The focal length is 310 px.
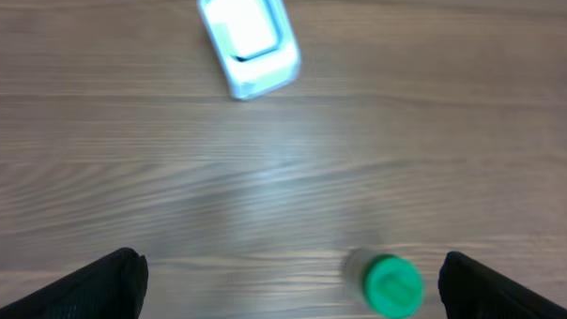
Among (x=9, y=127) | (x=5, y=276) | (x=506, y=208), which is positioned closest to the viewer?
(x=5, y=276)

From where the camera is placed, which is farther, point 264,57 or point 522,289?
point 264,57

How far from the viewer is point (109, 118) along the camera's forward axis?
0.395 m

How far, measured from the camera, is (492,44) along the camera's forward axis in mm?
504

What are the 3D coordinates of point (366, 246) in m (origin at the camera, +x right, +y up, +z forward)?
(0.115, -0.120, 0.419)

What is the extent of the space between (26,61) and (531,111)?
2.463 ft

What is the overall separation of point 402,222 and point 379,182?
0.214 ft

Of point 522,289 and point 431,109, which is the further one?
point 431,109

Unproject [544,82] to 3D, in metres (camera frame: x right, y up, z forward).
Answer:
(0.446, 0.132, 0.509)

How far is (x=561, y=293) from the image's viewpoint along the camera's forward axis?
0.451 meters

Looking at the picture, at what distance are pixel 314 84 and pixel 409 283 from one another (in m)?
0.286

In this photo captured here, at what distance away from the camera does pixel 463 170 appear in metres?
0.459

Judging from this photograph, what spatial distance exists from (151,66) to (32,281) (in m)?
0.298

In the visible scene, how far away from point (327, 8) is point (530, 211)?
17.59 inches

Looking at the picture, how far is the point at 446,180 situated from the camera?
0.452 meters

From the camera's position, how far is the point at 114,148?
1.280ft

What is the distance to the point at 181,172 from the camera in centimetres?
39.8

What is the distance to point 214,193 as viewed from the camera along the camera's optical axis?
1.313 feet

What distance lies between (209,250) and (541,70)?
0.611 metres

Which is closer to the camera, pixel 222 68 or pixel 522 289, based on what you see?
pixel 522 289

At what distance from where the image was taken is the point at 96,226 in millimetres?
373

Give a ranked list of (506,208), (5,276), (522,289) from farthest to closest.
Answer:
(506,208)
(5,276)
(522,289)

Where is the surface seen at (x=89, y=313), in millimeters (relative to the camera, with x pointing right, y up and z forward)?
(-48, -38, 75)
